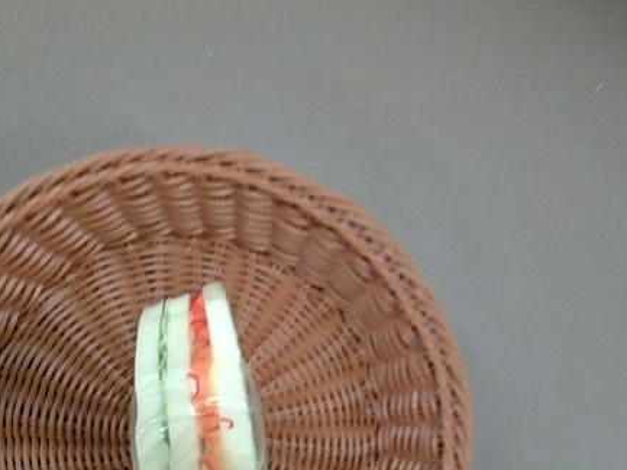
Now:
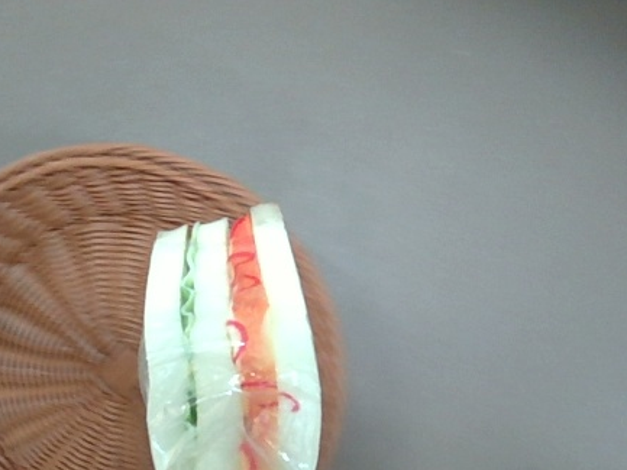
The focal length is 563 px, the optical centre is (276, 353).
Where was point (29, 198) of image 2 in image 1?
[88, 206]
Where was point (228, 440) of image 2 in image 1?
moved
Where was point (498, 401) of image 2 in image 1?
out of view
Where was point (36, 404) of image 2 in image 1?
[65, 465]
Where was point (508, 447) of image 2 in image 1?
out of view
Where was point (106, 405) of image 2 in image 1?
out of view
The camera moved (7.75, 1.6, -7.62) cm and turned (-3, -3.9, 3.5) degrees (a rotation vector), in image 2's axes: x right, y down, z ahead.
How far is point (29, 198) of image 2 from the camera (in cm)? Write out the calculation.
Match in image 1: (88, 206)
Lens distortion: small
With the camera's turn undone = (88, 206) rotated by (3, 3.9, -3.5) degrees = (118, 188)
Disparity in x = 118 - 29 = 89 px
Pixels from centre = 118 - 276 = -158 px
Depth = (focal length · move right - pixels from centre · move ahead) / disparity = (563 · 7.75 - (-158) · (-7.62)) / 89 = (4363.25 - 1203.96) / 89 = 3159.29 / 89 = 35.5 cm
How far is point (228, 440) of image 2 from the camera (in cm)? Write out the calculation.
Match in image 1: it moved, so can't triangulate
Depth ≈ 14.2 cm
